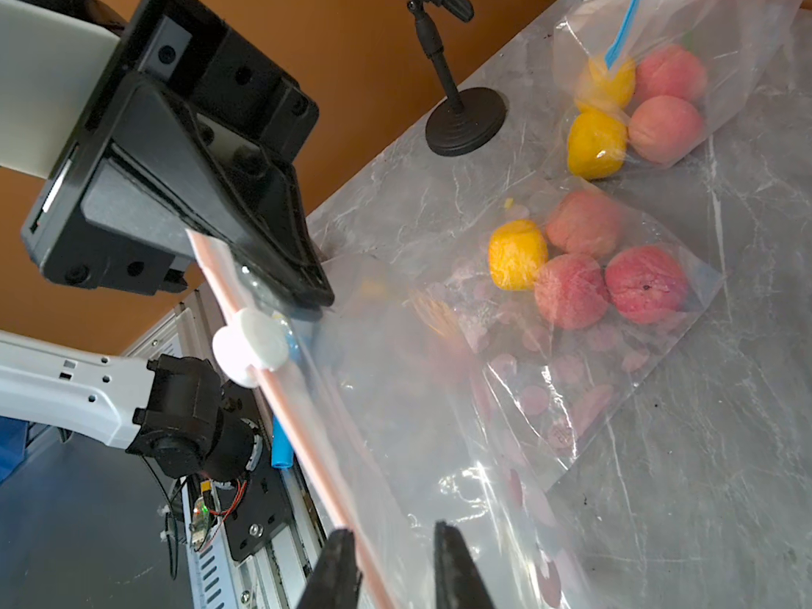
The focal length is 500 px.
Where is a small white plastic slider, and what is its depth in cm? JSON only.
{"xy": [249, 342], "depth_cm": 11.9}
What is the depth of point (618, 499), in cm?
36.7
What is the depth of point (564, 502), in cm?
38.3
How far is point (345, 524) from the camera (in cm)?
10.4
